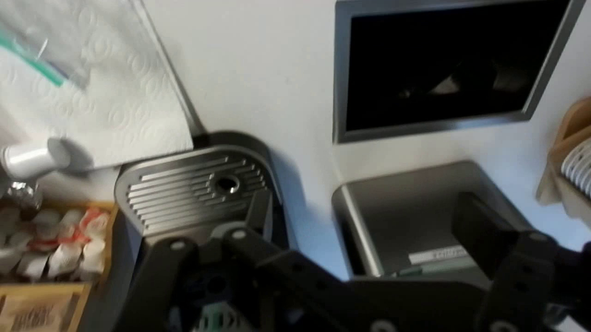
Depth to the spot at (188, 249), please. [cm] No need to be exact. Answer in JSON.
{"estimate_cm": 11}
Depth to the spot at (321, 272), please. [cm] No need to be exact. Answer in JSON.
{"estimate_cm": 9}
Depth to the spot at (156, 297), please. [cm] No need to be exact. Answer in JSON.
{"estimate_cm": 9}
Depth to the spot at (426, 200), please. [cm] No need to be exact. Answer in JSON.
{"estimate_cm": 47}
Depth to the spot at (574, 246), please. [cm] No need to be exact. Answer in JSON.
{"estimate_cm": 74}
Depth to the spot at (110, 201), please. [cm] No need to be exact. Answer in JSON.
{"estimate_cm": 48}
